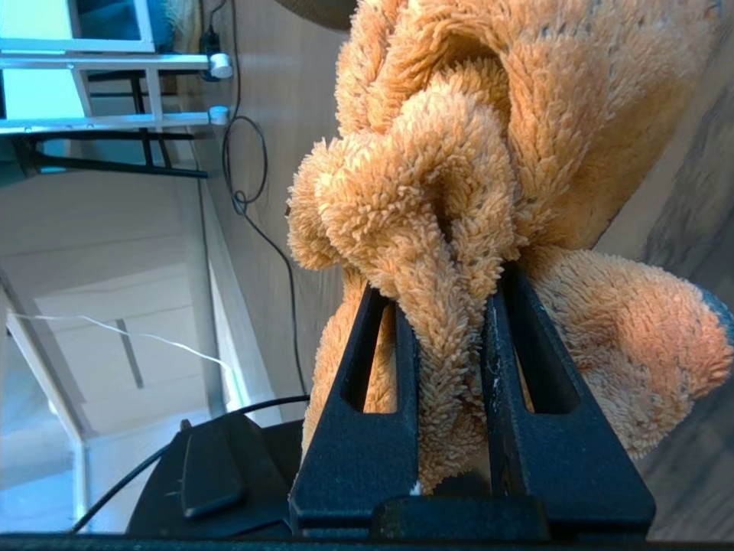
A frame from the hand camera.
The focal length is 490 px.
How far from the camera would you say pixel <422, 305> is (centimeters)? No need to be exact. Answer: Somewhere near 9 cm.
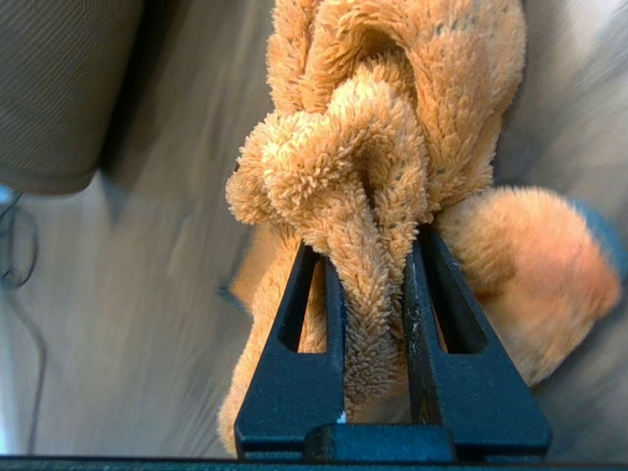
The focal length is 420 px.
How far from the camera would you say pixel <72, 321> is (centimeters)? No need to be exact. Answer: Somewhere near 43 cm.
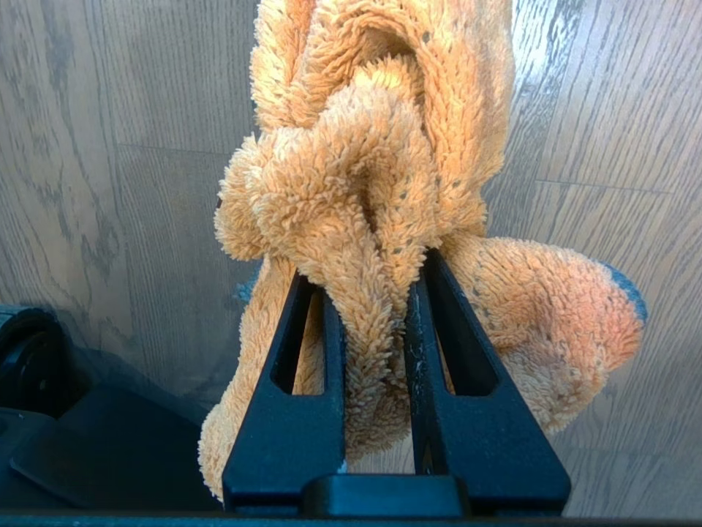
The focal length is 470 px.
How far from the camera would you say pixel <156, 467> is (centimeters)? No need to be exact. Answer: Somewhere near 43 cm.
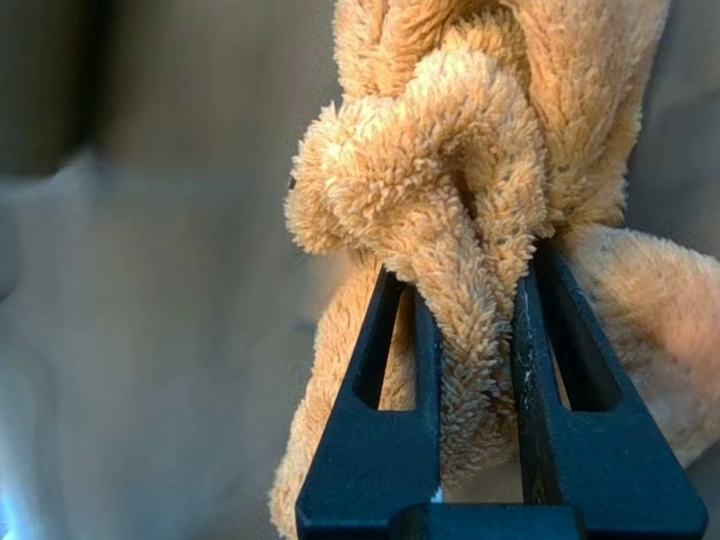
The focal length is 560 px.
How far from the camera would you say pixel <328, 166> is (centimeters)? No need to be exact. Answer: Somewhere near 9 cm.
